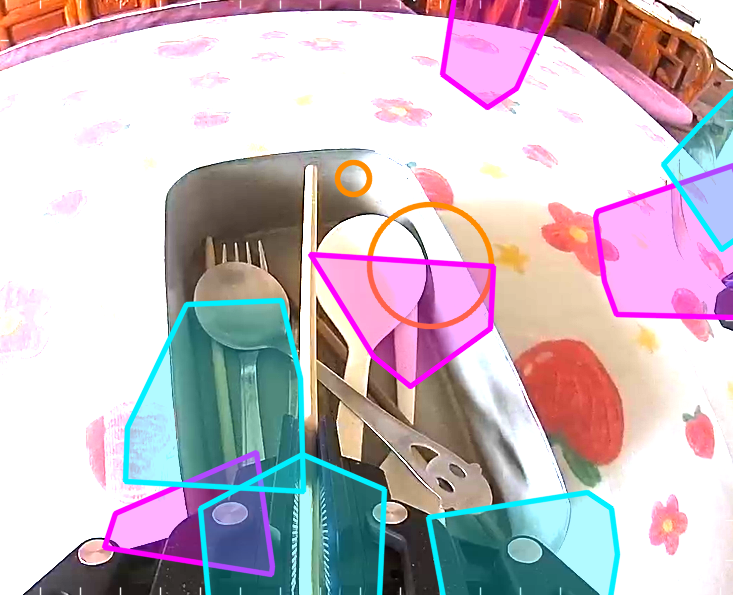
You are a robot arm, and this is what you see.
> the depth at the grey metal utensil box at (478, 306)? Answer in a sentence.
The estimated depth of the grey metal utensil box at (478, 306) from the camera is 0.169 metres.
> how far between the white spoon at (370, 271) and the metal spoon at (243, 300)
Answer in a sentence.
The real-world distance between the white spoon at (370, 271) and the metal spoon at (243, 300) is approximately 0.063 metres.
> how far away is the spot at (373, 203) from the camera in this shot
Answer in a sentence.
The image puts the spot at (373, 203) at a depth of 0.238 metres.
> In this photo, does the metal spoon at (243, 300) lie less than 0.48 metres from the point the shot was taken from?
Yes
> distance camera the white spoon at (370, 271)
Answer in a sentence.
The z-distance from the camera to the white spoon at (370, 271) is 0.213 metres.
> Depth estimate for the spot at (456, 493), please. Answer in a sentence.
The camera is separated from the spot at (456, 493) by 0.139 metres.
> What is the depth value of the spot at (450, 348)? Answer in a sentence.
The camera sees the spot at (450, 348) at a depth of 0.202 metres.
